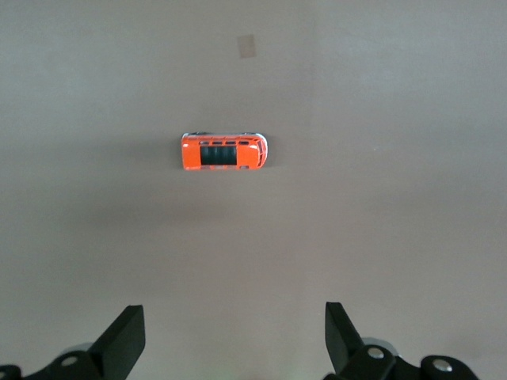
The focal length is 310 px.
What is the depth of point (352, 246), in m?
0.526
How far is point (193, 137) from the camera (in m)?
0.431
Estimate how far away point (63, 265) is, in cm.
53.5
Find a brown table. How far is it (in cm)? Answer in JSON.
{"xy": [395, 237], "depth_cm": 52.1}
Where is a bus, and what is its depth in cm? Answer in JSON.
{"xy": [224, 152], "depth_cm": 42.3}
